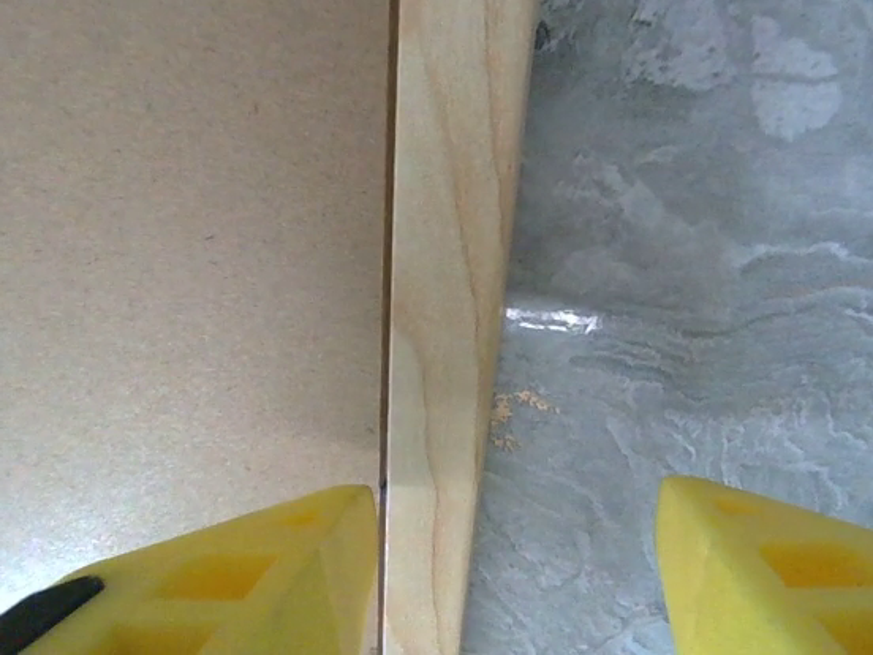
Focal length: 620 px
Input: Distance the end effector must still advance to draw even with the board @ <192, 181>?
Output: 0.013 m
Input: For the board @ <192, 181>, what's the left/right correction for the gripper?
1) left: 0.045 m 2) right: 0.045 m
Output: 1)
